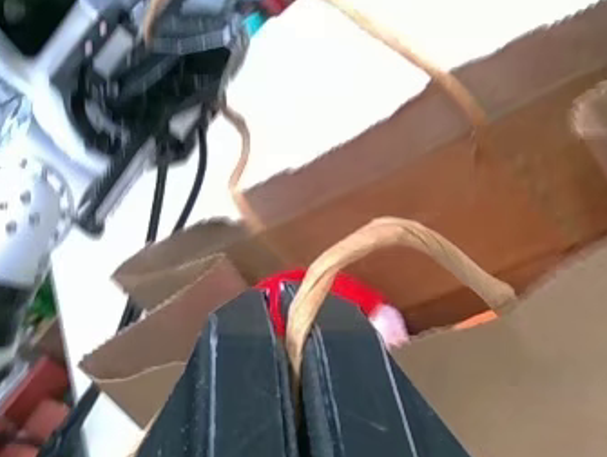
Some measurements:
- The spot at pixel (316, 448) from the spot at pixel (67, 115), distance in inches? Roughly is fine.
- Best guess: 10 in.
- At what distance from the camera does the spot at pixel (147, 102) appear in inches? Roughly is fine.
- It's roughly 12 in from the lens.
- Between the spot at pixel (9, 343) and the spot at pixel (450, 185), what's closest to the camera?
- I'd say the spot at pixel (450, 185).
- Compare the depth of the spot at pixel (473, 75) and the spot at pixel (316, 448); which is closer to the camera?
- The spot at pixel (316, 448) is closest.
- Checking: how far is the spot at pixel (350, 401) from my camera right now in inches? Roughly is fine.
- Roughly 3 in from the viewpoint.
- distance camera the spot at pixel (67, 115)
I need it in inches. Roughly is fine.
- Maybe 12 in.
